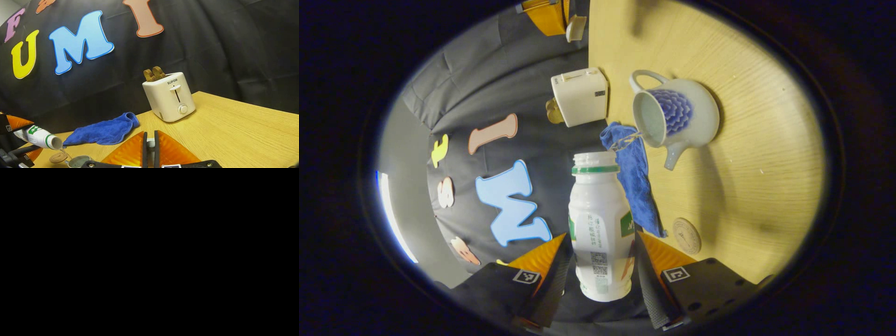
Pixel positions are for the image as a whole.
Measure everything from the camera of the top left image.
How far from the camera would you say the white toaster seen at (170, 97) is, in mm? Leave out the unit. 370
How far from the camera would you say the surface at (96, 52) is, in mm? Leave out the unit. 581
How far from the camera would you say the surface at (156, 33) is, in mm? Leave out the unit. 639
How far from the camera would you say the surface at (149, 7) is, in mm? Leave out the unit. 632
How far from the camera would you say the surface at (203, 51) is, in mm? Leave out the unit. 574
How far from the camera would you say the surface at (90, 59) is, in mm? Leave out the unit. 580
